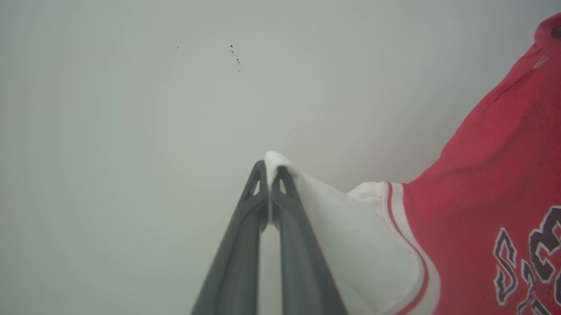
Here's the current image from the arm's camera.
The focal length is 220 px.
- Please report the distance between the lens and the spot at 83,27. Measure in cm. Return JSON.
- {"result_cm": 33.9}
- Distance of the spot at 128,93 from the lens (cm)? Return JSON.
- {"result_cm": 36.6}
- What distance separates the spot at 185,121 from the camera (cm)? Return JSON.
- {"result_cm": 38.7}
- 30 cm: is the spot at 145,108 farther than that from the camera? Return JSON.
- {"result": true}
